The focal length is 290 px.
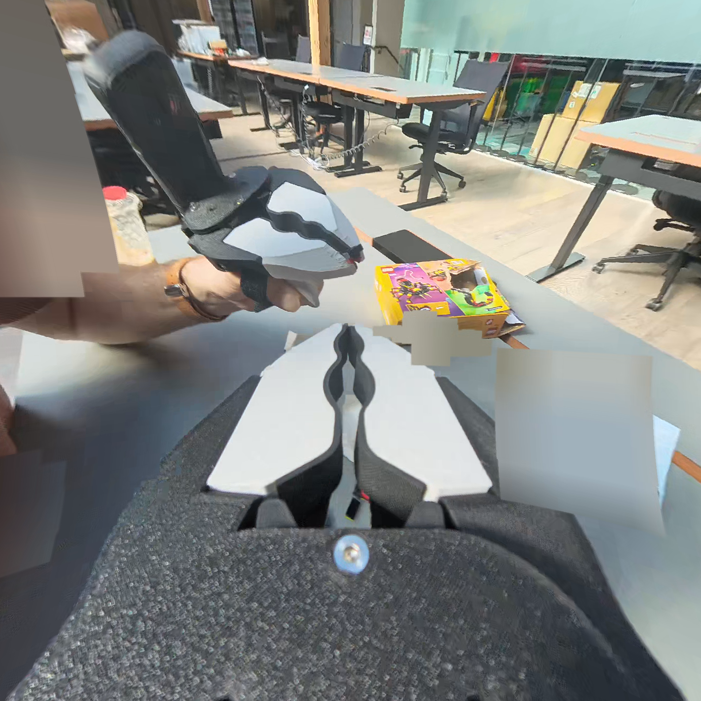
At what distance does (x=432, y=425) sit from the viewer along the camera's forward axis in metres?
0.08

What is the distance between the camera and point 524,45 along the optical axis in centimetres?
307.4

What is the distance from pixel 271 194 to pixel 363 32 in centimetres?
682.9

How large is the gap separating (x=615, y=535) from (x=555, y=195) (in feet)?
11.61

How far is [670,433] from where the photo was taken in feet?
1.07

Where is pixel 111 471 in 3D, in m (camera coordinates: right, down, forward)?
(-0.238, 0.121, 0.293)

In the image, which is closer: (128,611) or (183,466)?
(128,611)

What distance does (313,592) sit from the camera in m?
0.04

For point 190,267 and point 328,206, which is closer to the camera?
point 328,206

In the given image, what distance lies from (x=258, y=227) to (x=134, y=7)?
730.4 cm

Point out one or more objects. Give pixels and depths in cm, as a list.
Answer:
- red-lidded jar [125,227]: 43.2 cm
- yellow lego box [441,292]: 42.9 cm

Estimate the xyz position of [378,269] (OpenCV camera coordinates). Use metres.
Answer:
(0.045, -0.129, 0.470)

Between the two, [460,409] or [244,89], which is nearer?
[460,409]

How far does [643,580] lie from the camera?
0.24 meters

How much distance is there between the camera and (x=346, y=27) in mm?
4944

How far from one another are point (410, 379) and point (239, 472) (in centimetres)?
5.5

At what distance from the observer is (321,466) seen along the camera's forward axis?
0.07 meters

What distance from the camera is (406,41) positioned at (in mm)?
4139
